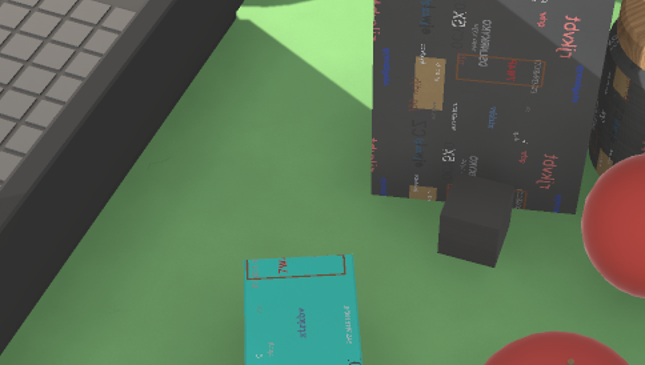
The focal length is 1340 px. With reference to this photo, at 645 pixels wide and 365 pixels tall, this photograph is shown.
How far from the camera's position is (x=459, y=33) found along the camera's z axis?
1.834 ft

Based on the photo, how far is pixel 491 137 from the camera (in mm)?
602

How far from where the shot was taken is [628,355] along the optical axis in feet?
1.90

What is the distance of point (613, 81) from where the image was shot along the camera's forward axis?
0.60m

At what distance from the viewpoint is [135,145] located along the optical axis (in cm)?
61.9

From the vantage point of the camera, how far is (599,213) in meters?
0.57

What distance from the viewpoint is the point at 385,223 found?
631 mm

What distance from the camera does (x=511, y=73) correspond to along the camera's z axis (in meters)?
0.57
